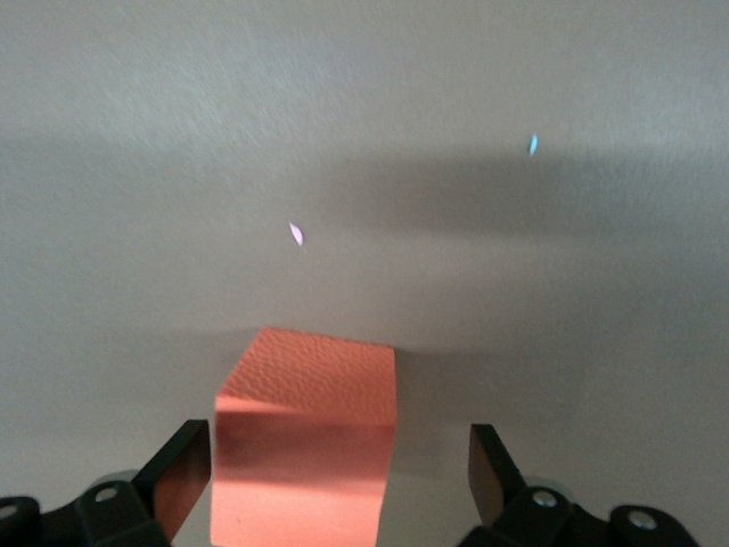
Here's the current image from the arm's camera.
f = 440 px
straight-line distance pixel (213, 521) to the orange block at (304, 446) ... 1.8in
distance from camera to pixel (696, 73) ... 6.4in
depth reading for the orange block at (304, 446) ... 5.7in
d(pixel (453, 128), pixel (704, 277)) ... 4.8in
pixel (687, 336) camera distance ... 7.5in
